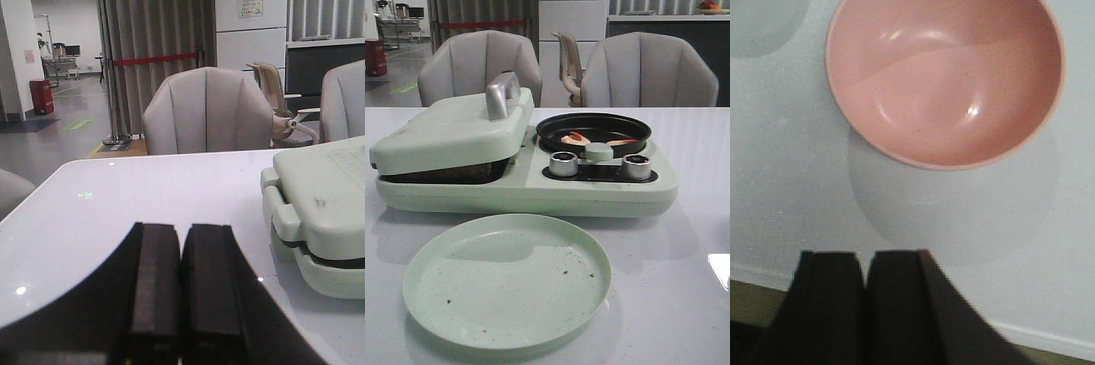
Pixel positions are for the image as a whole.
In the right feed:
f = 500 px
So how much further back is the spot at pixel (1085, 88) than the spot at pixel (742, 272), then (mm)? 47
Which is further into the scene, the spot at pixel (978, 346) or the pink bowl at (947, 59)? pink bowl at (947, 59)
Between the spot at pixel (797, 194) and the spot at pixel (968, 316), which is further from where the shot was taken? spot at pixel (797, 194)
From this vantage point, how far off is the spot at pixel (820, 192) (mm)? 321
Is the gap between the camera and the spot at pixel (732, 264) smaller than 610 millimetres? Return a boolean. True
